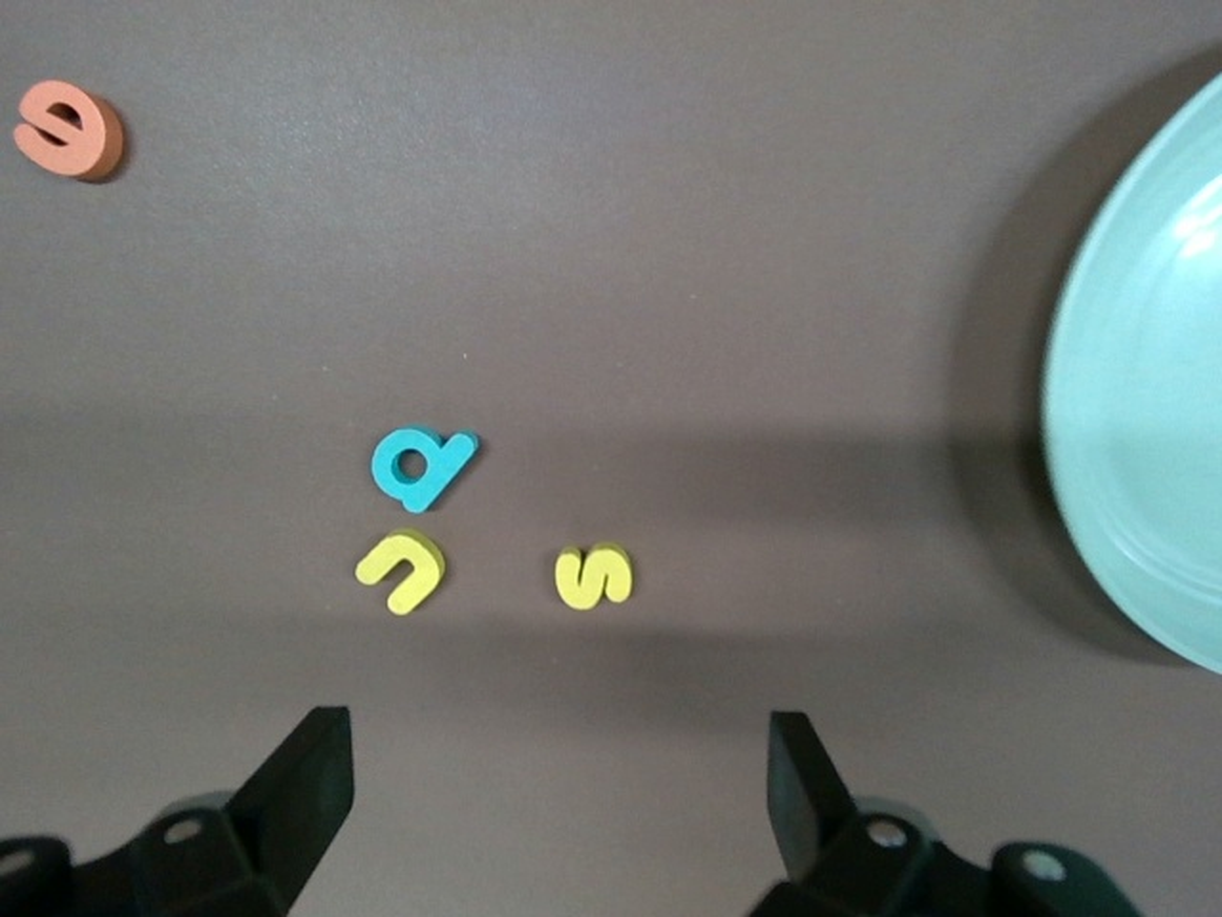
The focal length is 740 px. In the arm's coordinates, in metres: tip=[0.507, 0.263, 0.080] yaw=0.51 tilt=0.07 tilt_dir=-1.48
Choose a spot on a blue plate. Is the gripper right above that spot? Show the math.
Blue plate: pixel (1135, 348)
Where the gripper would land: (587, 600)
Gap right in the picture ~ 0.168 m
Gap up in the picture ~ 0.080 m
Picture right, in the arm's axes = (cos(yaw), sin(yaw)) = (cos(0.51), sin(0.51)) = (0.873, 0.488)
Picture up, in the arm's axes = (-sin(yaw), cos(yaw)) = (-0.488, 0.873)
Move = gap right * picture right + gap up * picture up = 0.168 * (0.873, 0.488) + 0.080 * (-0.488, 0.873) = (0.108, 0.152) m
Target = tip + move = (0.507, 0.263) + (0.108, 0.152) = (0.615, 0.415) m
Distance to move = sqrt(0.108**2 + 0.152**2) = 0.186 m
Lined up (within 0.02 m)? 0.186 >= 0.02, so no
